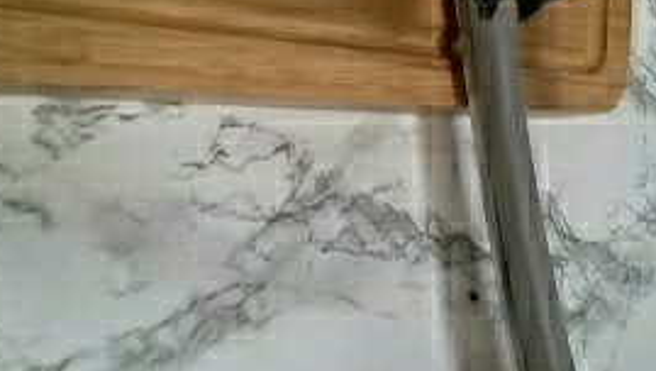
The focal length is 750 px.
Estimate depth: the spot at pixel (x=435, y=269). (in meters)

About 0.249 m

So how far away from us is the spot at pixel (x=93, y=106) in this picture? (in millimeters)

About 185 mm

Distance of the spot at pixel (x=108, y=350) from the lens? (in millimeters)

About 186 mm

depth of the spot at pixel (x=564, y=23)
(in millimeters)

About 266 mm

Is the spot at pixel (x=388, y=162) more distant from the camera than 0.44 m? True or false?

False

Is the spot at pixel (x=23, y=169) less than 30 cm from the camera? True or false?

True

